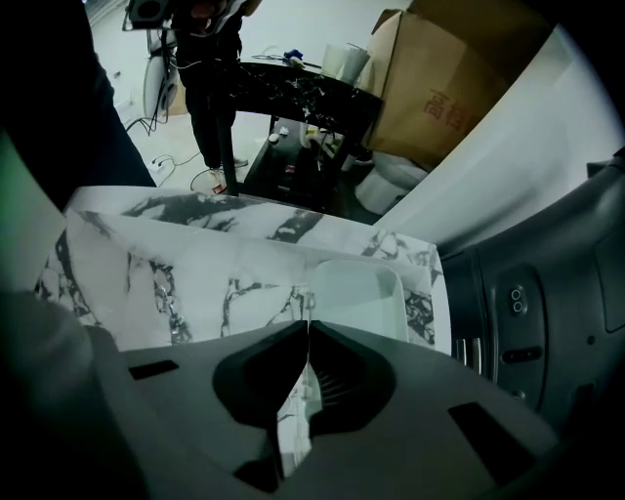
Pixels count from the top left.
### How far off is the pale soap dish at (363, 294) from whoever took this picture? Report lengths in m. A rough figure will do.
0.13

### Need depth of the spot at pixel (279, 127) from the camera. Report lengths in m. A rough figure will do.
0.93

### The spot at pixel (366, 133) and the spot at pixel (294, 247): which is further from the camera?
spot at pixel (366, 133)

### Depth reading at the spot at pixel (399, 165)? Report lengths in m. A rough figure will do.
0.54

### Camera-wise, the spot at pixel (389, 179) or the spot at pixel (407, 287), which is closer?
spot at pixel (407, 287)

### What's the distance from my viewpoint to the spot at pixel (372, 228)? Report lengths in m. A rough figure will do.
0.11

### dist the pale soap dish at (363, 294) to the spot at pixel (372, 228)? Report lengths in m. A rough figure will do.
0.06

